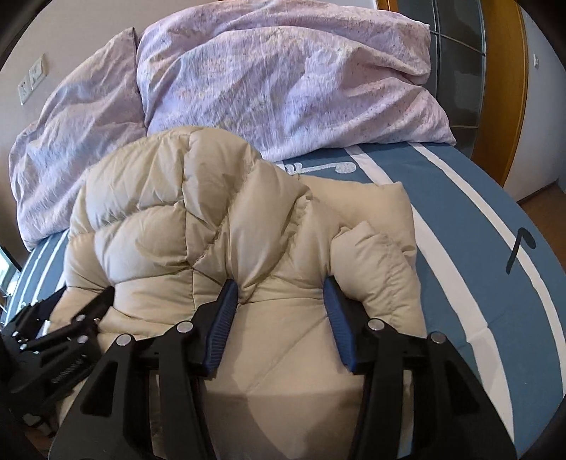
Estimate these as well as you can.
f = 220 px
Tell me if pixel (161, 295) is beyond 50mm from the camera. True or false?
true
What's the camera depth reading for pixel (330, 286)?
103mm
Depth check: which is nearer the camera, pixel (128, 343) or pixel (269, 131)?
pixel (128, 343)
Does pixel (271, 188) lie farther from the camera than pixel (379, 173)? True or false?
false
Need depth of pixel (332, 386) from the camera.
69mm
